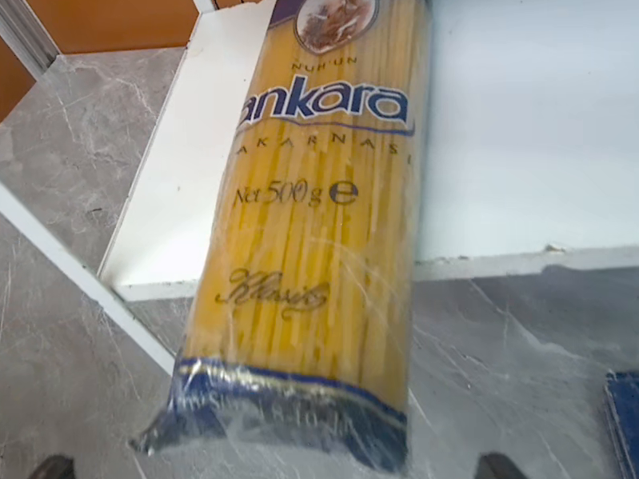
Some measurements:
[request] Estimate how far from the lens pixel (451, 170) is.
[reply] 8.2 in
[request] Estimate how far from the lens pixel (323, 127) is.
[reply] 7.7 in
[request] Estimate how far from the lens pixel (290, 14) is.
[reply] 9.7 in
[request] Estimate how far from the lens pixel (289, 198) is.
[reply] 7.1 in
